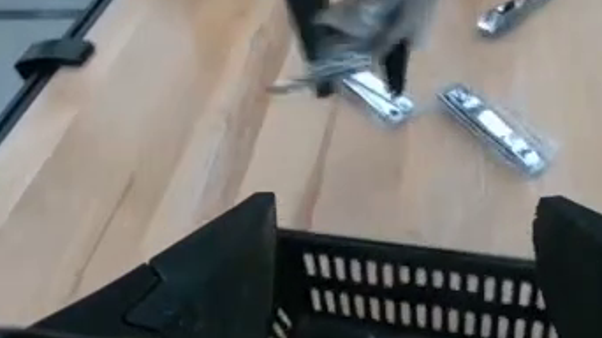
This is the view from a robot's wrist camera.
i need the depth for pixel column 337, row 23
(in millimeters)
About 142 millimeters
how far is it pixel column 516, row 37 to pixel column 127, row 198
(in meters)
About 0.273 meters
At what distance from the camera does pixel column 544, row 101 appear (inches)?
About 13.1 inches
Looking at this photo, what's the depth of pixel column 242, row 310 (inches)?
About 3.3 inches
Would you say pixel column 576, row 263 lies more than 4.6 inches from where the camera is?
No
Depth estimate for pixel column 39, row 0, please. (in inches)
About 84.8 inches
